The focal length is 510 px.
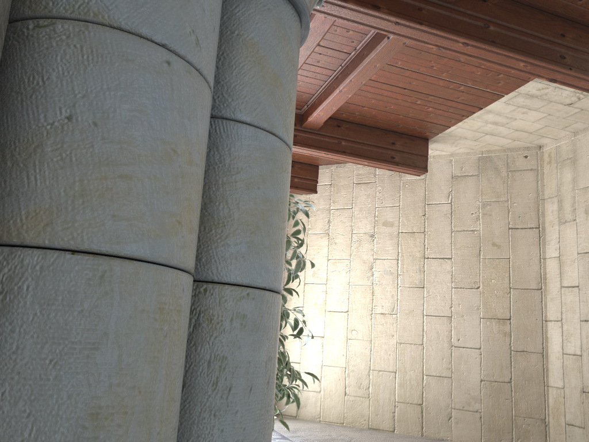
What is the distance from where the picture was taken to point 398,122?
5.46m

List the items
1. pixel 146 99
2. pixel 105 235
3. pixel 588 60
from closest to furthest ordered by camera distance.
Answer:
pixel 105 235
pixel 146 99
pixel 588 60

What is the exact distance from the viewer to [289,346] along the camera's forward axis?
262 inches

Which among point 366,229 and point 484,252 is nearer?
point 484,252

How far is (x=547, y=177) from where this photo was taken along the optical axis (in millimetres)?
5695

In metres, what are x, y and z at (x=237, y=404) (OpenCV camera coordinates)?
(-0.07, 0.21, 0.67)

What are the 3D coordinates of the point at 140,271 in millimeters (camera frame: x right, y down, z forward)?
(-153, 26, 506)

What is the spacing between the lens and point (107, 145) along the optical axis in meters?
0.50

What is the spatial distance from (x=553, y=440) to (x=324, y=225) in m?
3.54

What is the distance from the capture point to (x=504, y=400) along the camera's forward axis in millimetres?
5474

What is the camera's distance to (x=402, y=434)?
5794mm

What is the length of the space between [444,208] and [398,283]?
3.46ft

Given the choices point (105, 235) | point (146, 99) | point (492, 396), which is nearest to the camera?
point (105, 235)

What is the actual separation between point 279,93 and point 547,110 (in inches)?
197

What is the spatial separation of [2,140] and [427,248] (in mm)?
5952

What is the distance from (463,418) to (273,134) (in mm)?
5599

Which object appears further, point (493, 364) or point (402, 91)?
point (493, 364)

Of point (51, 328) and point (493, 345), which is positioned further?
point (493, 345)

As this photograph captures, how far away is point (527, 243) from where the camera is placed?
5.68 meters

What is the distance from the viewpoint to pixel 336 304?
6490mm

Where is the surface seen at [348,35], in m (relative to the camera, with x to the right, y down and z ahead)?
(0.42, -1.63, 3.97)

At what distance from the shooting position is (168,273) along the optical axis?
0.54m

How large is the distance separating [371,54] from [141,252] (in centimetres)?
377
